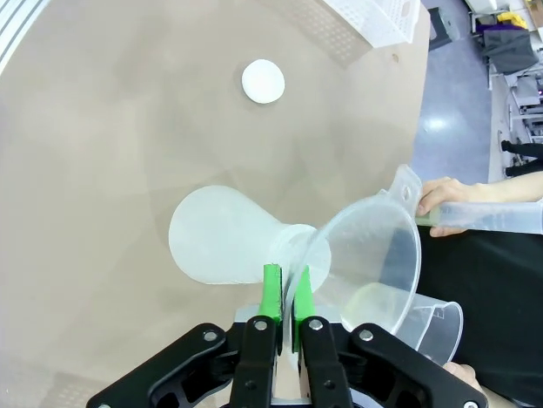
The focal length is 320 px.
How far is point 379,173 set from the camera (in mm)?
488

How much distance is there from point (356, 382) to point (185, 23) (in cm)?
37.5

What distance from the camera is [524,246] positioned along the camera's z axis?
0.403m

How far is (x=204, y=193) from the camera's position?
0.335 m

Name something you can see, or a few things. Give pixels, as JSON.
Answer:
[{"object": "clear beaker", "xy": [430, 328]}]

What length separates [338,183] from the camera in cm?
44.0

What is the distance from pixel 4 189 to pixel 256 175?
0.920ft

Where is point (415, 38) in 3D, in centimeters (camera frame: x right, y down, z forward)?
(31.1, -35.9, 56.7)

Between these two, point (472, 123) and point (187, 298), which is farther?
point (472, 123)

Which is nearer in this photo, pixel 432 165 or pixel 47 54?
pixel 47 54

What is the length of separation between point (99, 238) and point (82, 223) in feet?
0.076

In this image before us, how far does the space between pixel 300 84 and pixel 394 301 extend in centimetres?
32.1

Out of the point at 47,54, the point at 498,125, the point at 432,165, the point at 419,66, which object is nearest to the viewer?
the point at 47,54

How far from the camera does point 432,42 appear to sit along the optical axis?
5.741 feet

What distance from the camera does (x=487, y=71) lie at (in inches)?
119.47

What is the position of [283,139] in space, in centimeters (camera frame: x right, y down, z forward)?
(1.5, -8.1, 38.9)

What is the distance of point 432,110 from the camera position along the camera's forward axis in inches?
85.16

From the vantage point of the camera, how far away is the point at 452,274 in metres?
0.498
